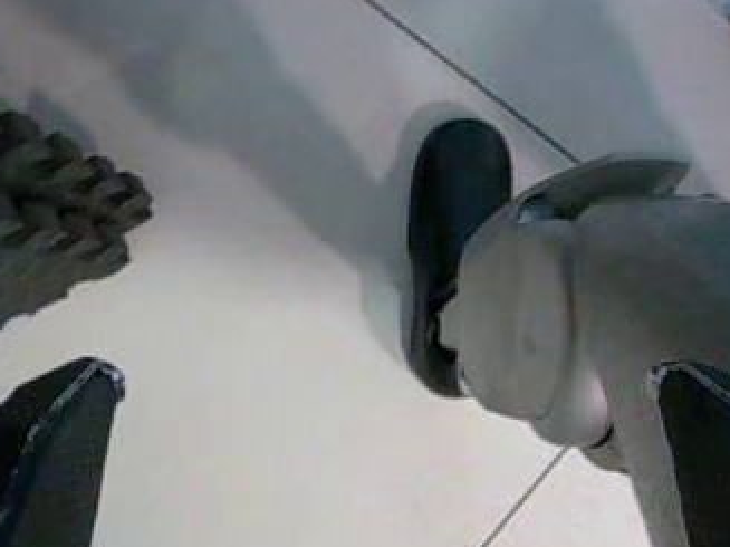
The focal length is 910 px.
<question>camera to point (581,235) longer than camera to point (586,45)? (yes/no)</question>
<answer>No.</answer>
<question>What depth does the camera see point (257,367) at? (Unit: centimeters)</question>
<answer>64.8</answer>
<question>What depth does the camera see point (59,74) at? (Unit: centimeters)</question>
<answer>60.0</answer>
